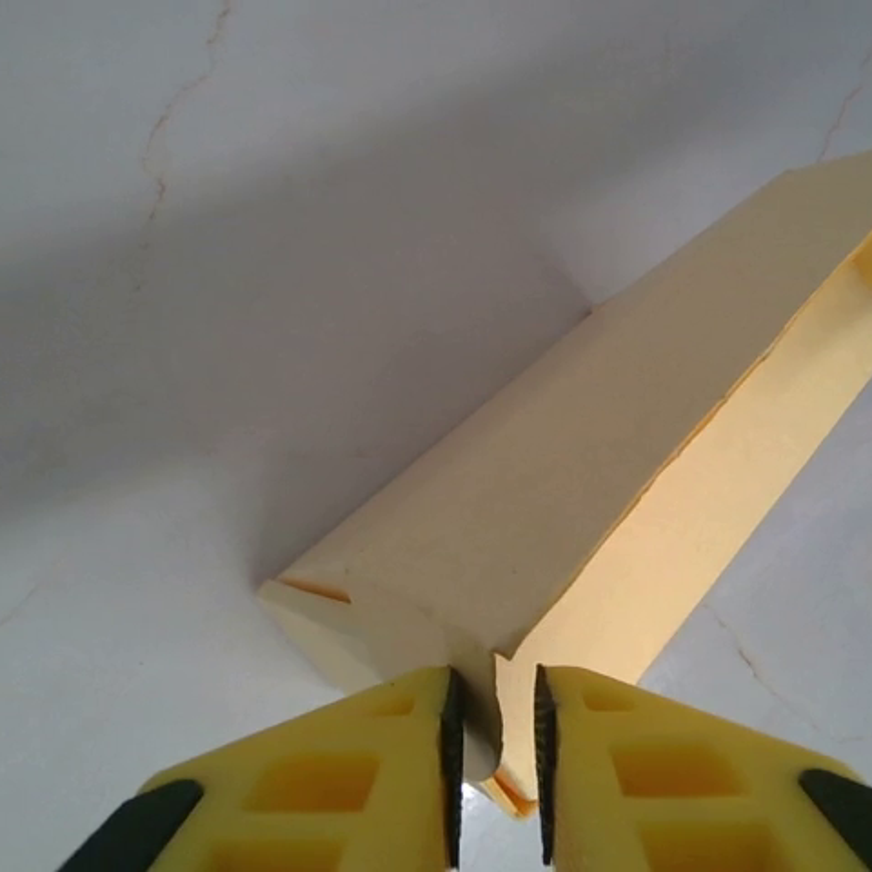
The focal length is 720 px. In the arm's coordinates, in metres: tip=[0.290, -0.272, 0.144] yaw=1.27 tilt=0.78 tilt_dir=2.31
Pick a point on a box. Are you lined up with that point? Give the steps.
Box: at (634, 455)
Where the gripper would land if lowered straight down: (324, 643)
Gap right in the picture ≈ 0.021 m
Gap up in the picture ≈ 0.034 m
Picture right, in the arm's axes = (cos(yaw), sin(yaw)) = (cos(1.27), sin(1.27)) = (0.296, 0.955)
Picture up, in the arm's axes = (-sin(yaw), cos(yaw)) = (-0.955, 0.296)
Move = gap right × picture right + gap up × picture up = 0.021 × (0.296, 0.955) + 0.034 × (-0.955, 0.296) = (-0.026, 0.030) m
New position = tip + move = (0.290, -0.272) + (-0.026, 0.030) = (0.264, -0.242) m
Length of the move = √((-0.026)² + 0.030²) = 0.040 m
Lined up (within 0.02 m)? 0.040 ≥ 0.02, so no
